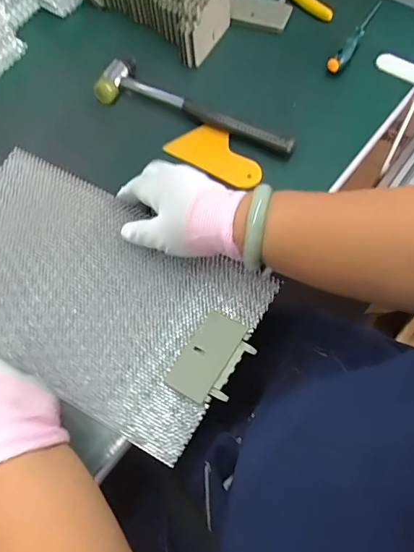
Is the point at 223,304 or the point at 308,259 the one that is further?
the point at 223,304

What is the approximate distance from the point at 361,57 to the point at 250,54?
14.0cm

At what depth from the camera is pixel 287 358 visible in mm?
501

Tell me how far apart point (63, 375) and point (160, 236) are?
15.6 cm

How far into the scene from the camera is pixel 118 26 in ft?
2.175

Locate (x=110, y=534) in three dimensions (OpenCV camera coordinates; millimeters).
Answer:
(-62, 165, 248)

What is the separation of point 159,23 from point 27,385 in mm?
483

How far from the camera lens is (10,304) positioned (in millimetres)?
433

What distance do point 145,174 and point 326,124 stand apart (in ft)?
1.101

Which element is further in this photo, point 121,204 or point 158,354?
point 121,204

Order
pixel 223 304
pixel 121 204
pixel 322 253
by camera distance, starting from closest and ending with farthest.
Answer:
pixel 322 253 < pixel 223 304 < pixel 121 204

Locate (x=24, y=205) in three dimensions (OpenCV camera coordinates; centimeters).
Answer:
(-19.6, -6.8, 48.4)

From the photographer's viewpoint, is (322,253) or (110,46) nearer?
(322,253)

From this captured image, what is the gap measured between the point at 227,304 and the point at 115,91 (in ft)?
0.960

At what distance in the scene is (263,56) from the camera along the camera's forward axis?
0.638 metres

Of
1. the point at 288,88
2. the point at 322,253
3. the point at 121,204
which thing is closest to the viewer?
the point at 322,253

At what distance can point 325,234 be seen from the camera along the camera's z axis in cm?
35.9

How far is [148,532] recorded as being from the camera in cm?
38.1

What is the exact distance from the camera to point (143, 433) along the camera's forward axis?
0.361m

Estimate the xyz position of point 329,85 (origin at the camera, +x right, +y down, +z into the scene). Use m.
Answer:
(0.154, -0.229, 0.624)

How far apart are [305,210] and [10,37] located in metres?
0.456

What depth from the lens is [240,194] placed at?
1.318 feet

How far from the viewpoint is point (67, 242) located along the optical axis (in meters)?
0.460
